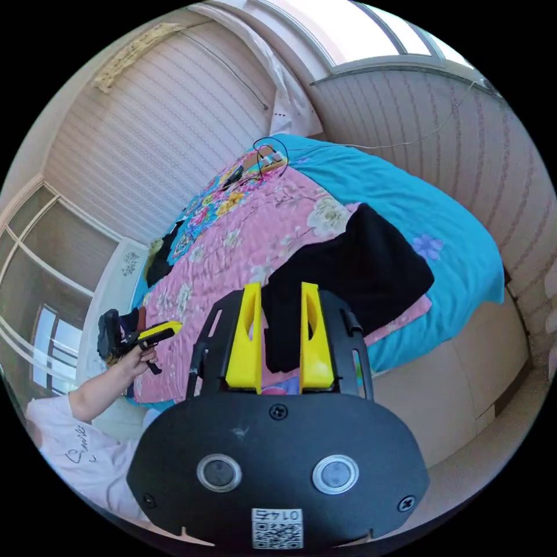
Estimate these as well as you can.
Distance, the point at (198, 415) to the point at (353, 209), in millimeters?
492 mm.
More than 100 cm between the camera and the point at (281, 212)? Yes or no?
No.
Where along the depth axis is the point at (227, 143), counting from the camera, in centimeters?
136.3 cm.
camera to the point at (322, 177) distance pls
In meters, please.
0.526 m.
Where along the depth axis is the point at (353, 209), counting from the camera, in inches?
15.5 in.
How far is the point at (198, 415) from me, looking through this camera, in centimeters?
4.1 cm.
